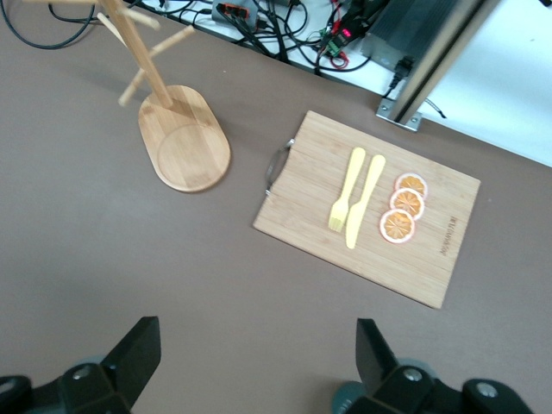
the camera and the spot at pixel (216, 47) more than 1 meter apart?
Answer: Nope
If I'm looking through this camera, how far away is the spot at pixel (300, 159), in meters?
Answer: It's about 0.588 meters away.
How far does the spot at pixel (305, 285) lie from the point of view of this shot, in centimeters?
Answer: It's 55.0 centimeters away.
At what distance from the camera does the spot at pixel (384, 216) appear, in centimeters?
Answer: It's 55.9 centimeters away.
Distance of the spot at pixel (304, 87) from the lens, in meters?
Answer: Somewhere near 0.644 meters.
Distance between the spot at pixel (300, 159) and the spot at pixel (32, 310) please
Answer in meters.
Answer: That's roughly 0.505 meters.
